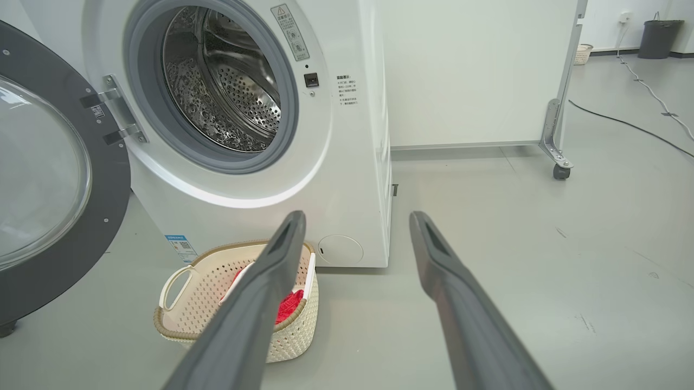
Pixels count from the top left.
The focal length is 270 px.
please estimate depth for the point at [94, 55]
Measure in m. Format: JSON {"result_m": 0.459}
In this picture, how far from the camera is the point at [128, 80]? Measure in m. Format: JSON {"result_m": 0.482}
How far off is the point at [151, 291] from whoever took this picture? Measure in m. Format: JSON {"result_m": 0.739}
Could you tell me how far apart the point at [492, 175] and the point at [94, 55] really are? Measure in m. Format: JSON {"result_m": 1.139}
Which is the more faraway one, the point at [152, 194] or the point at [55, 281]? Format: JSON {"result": "point at [152, 194]"}
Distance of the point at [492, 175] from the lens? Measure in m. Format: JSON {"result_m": 0.991}
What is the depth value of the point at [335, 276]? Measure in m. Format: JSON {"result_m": 0.688}
